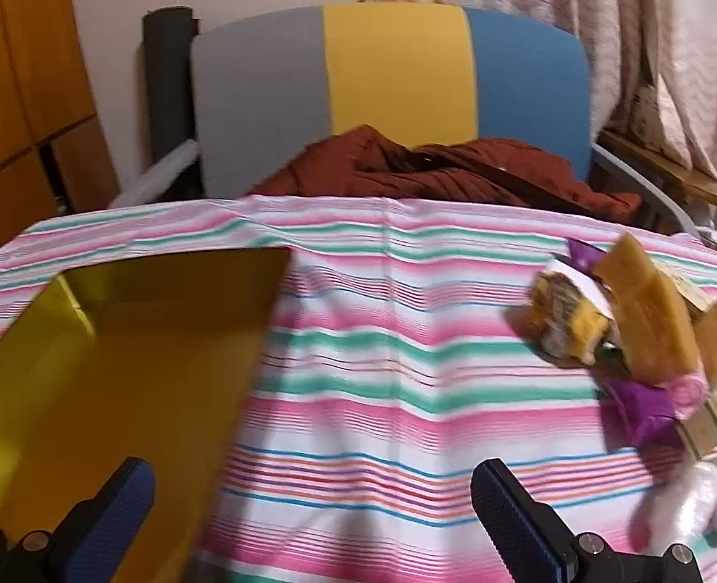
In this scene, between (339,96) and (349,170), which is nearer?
(349,170)

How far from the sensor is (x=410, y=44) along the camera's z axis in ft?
2.73

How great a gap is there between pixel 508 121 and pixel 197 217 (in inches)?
33.04

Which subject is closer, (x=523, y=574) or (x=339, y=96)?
(x=523, y=574)

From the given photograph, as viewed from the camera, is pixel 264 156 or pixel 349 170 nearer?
pixel 349 170

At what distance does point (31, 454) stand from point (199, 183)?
94.7cm

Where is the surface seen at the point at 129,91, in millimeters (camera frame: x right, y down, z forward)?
(-792, -777, 1067)

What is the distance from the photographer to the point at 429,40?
0.82 metres

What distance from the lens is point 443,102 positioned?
88.9 centimetres

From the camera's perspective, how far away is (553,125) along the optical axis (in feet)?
2.95

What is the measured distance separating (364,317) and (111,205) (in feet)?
2.08

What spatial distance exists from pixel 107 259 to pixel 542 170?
682 millimetres

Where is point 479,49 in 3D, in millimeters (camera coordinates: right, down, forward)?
(336, -649, 826)

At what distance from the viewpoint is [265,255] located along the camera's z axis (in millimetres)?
297

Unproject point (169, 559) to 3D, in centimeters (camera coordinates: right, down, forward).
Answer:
(-10.0, 14.3, 14.9)

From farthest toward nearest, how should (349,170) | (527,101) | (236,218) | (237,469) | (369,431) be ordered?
(527,101)
(349,170)
(236,218)
(369,431)
(237,469)

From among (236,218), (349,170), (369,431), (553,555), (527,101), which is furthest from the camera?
(527,101)

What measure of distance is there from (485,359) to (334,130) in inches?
32.74

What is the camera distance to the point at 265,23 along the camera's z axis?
823mm

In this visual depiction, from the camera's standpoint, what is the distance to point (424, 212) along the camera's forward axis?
0.46 m

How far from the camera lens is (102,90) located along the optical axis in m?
1.04

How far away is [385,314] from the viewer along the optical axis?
297mm

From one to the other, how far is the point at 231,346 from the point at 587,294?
1.015 feet
